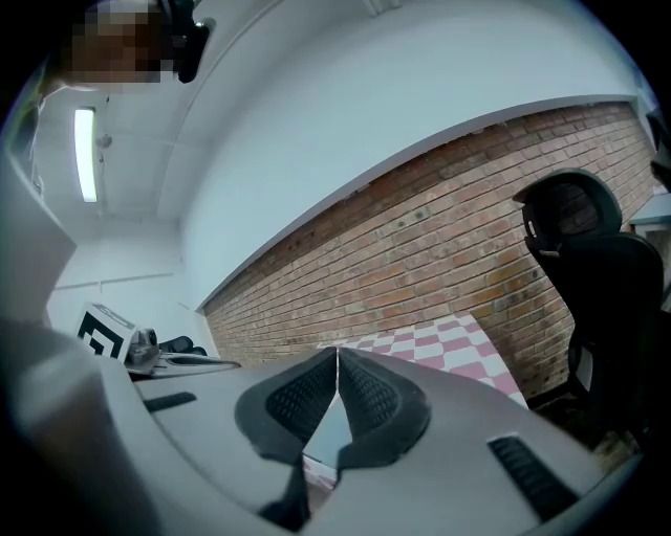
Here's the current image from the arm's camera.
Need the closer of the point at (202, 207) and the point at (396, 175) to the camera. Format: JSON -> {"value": "point at (396, 175)"}
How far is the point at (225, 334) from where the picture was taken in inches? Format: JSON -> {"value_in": 66}
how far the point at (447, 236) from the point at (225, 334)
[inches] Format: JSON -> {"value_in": 93}
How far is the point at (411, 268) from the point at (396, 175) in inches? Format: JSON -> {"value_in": 17}
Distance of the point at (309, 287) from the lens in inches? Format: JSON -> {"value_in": 36}
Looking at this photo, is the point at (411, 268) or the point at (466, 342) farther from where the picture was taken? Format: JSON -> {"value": "point at (411, 268)"}
